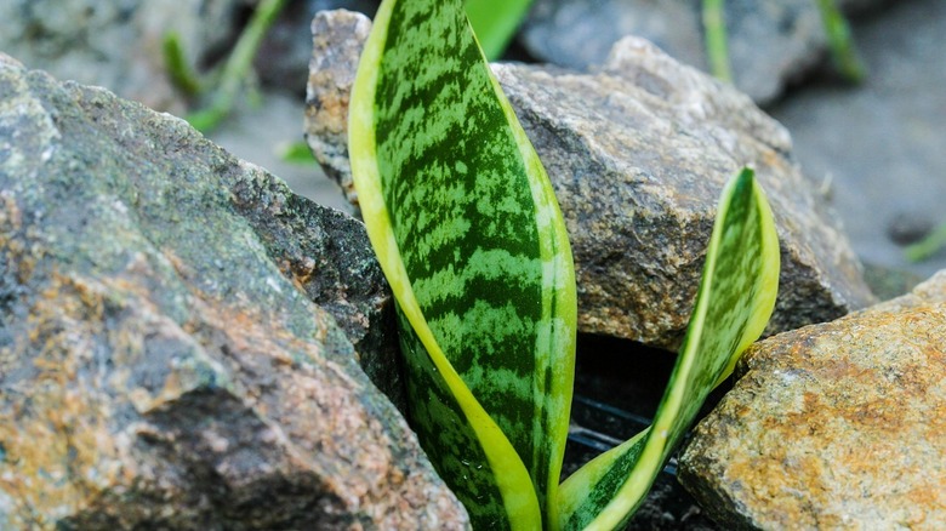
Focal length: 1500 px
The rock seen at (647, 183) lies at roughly 0.424 m from the camera.
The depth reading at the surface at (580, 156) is 0.434 m.
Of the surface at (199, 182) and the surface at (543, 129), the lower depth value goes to the surface at (199, 182).
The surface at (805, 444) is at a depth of 0.365 m.
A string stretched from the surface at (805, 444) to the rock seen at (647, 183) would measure 0.094 m.
